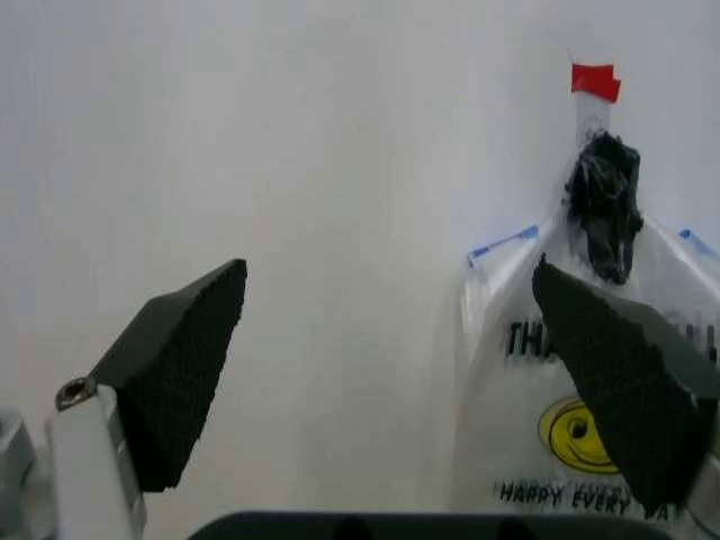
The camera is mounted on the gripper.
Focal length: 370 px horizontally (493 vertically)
The surface at (489, 343) sits 40 centimetres from the camera.
The distance separating the surface at (648, 171) and the surface at (29, 186) is roughly 75 centimetres.
In this image, the depth of the surface at (629, 30) is roughly 43 centimetres.
The direct distance between the surface at (264, 360) and the surface at (438, 239) works out to 24 centimetres.
The depth of the surface at (648, 171) is 45 centimetres.
The range from the camera to the surface at (264, 360) is 45 centimetres.
The camera sees the surface at (29, 186) at a depth of 43 centimetres.
The surface at (438, 239) sits 45 centimetres from the camera.
